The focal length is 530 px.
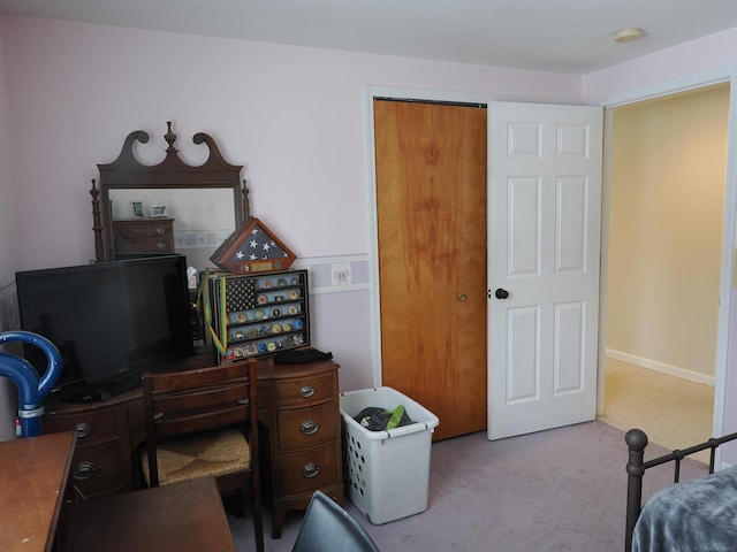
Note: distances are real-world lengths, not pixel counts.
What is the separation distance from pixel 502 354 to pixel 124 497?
231 cm

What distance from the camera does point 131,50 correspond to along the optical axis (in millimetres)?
2400

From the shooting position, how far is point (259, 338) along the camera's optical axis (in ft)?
8.41

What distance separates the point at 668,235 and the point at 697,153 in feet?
2.22

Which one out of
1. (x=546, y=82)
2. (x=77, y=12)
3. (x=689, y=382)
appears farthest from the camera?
(x=689, y=382)

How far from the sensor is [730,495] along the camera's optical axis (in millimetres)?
1451

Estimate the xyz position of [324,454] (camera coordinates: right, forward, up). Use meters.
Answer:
(-0.20, 2.43, -0.82)

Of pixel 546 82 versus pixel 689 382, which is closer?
pixel 546 82

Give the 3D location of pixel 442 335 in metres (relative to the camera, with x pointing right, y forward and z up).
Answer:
(0.45, 3.20, -0.36)

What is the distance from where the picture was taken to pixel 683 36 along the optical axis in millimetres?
2701

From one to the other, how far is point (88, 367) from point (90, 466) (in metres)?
0.36

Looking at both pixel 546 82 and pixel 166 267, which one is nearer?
pixel 166 267

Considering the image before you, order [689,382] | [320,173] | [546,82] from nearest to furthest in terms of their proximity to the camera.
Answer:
1. [320,173]
2. [546,82]
3. [689,382]

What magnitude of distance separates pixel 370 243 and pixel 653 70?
6.19 feet

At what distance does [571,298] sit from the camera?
10.9 feet

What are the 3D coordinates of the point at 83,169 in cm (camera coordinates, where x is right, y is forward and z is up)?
(-127, 235, 47)

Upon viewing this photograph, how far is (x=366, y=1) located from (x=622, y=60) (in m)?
1.81

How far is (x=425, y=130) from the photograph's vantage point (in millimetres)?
3027

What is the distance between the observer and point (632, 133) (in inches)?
182

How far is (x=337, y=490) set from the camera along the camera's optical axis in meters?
2.47

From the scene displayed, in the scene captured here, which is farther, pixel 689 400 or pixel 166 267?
pixel 689 400

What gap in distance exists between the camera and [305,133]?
2.76 metres

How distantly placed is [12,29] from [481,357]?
2917mm
